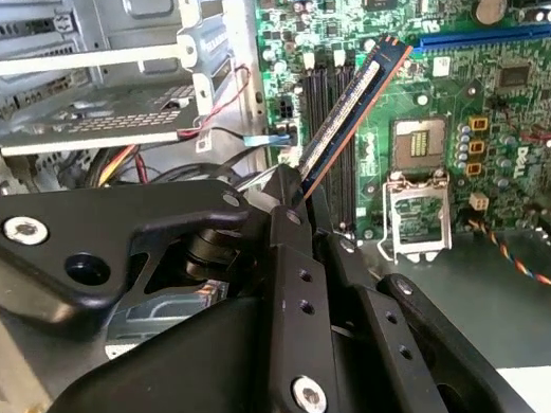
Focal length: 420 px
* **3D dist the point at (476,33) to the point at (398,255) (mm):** 181
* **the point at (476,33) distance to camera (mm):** 290
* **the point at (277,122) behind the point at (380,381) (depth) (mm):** 246
